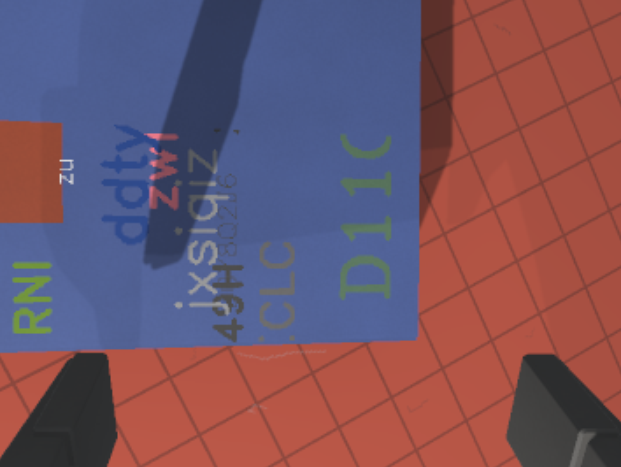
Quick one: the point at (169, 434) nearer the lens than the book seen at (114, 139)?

No.

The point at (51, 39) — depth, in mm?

131 mm.

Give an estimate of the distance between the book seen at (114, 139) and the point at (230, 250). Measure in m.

0.038 m.

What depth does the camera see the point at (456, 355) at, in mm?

184 mm.

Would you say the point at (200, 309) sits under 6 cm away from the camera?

No.

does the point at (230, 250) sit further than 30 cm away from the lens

No.

